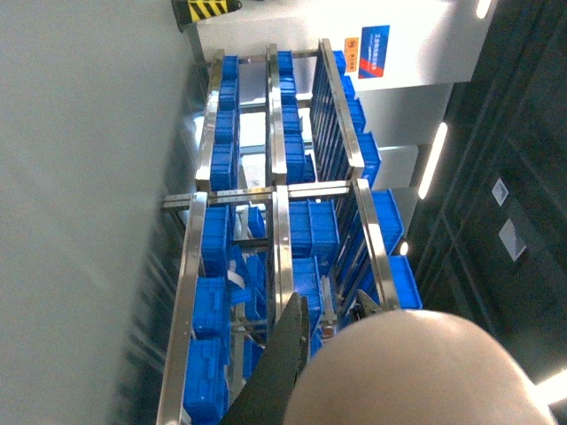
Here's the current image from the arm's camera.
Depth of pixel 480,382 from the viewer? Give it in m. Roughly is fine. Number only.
0.07
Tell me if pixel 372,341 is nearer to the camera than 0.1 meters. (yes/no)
Yes
